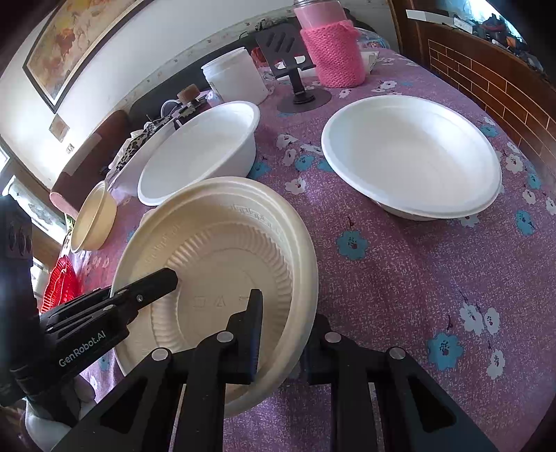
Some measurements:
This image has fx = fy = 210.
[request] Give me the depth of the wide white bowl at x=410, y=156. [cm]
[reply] 15cm
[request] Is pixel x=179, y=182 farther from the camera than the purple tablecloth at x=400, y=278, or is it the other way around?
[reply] pixel x=179, y=182
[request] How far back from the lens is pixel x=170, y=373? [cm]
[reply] 6cm
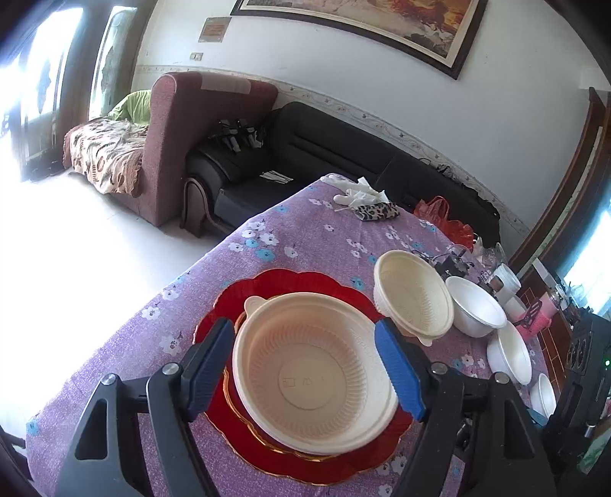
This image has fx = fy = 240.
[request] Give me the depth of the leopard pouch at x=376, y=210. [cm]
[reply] 54cm
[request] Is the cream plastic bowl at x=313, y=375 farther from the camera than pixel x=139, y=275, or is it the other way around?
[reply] pixel x=139, y=275
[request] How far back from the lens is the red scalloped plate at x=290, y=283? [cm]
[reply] 24cm
